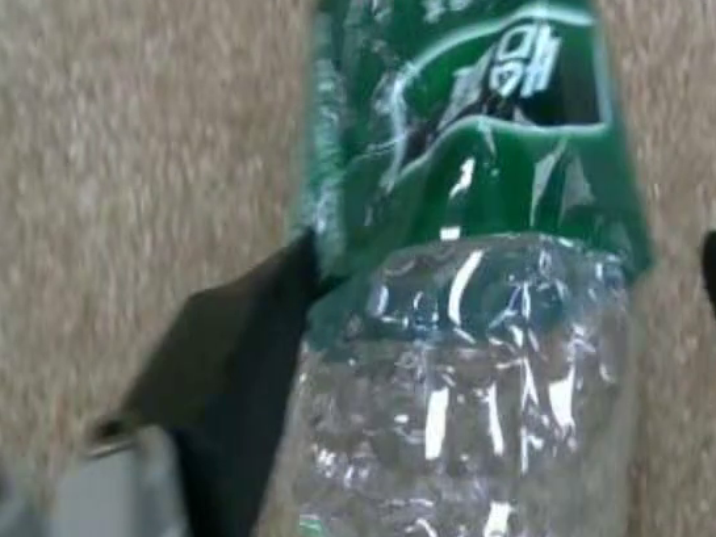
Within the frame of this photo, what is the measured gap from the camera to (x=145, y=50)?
0.23m

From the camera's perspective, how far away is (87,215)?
0.21 m

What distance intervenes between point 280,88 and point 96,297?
0.246 ft

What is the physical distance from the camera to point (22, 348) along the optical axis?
0.20m

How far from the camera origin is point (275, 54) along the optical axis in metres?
0.23

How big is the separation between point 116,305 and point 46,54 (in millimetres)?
74

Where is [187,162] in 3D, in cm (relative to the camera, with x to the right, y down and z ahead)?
(-5.4, -2.6, 21.7)

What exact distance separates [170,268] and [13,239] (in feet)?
0.16

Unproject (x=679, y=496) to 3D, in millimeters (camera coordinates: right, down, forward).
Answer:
(92, 50, 172)

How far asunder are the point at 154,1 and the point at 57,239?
0.07m

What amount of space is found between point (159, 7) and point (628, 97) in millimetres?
161

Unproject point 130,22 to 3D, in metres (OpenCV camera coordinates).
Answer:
(-0.076, -0.063, 0.234)

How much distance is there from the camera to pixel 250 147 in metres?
0.22

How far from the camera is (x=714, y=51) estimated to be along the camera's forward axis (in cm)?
20.9

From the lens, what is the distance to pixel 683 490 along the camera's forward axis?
172mm

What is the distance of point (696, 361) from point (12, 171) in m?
0.22

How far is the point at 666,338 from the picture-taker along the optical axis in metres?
0.18

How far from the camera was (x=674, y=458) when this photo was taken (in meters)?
0.17
